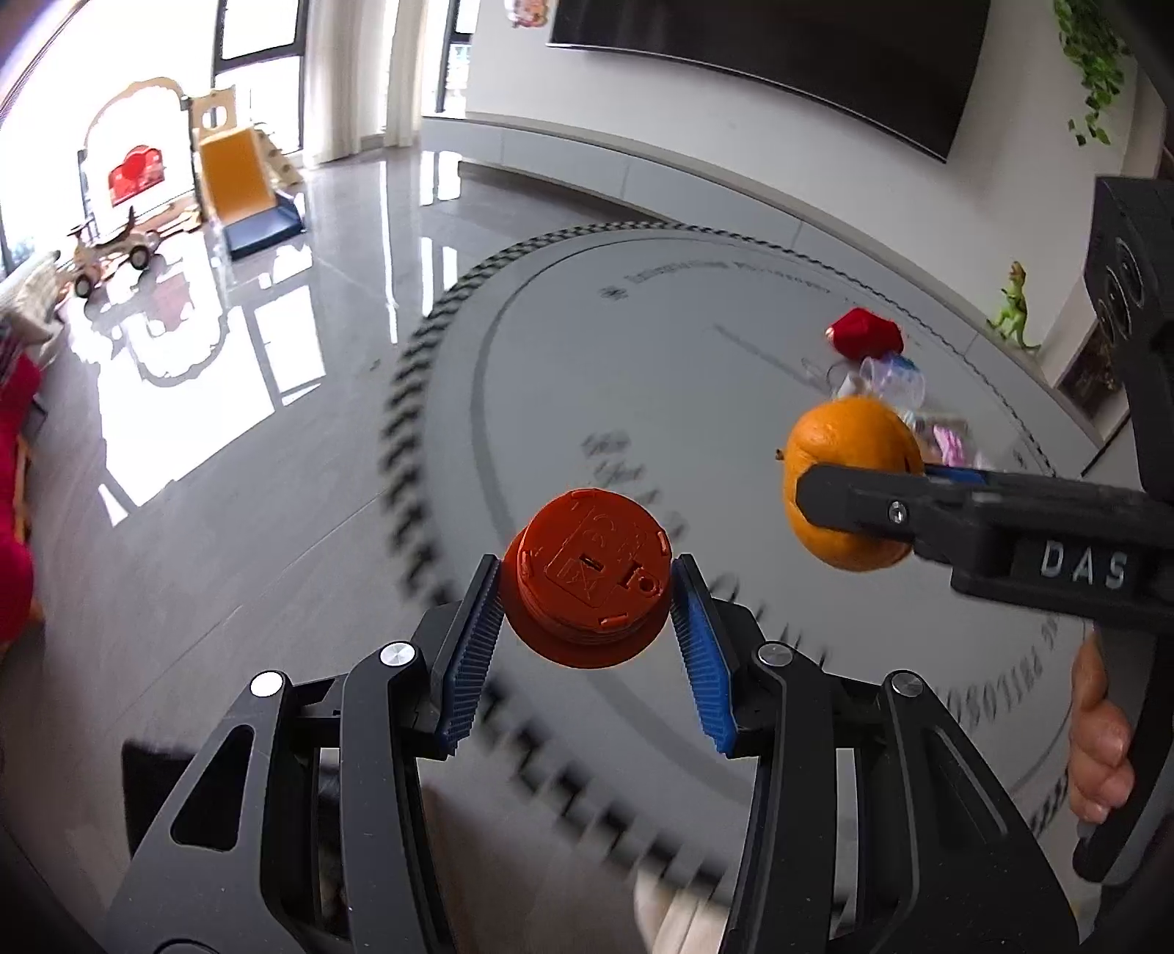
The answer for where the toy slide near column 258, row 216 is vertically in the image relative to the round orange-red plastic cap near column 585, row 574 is up.
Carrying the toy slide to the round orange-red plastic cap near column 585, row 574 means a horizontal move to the right in the frame.
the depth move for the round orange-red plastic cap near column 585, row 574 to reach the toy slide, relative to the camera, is farther
